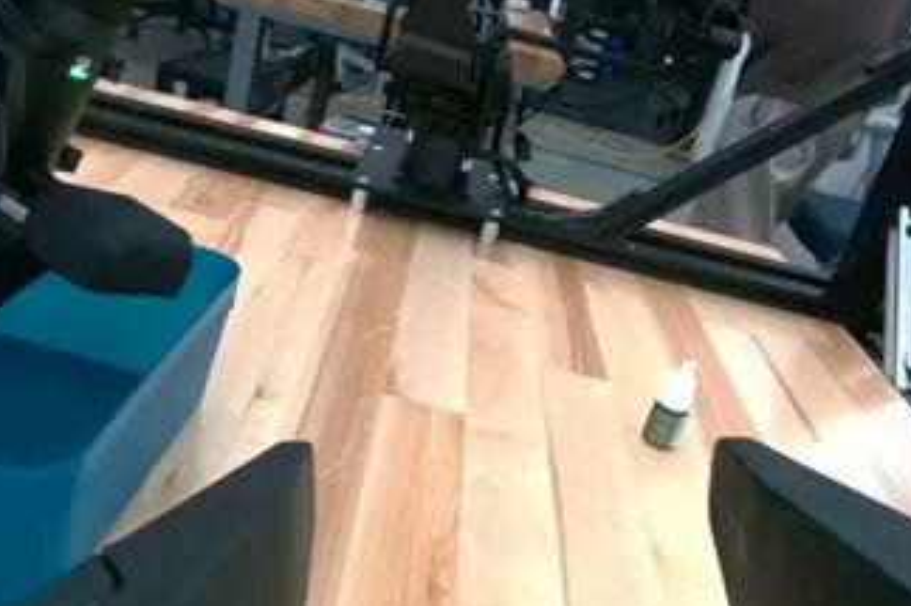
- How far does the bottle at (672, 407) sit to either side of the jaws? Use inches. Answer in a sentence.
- Seen from the wrist camera, the bottle at (672, 407) is offset from the fingertips by 4.5 inches to the right.
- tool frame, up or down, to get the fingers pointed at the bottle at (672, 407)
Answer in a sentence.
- In the end effector's frame, pointing straight at the bottle at (672, 407) requires the gripper to move down.
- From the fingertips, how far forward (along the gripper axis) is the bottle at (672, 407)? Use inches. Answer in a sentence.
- For the fingertips to be even with the bottle at (672, 407), the arm must advance 13.6 inches.
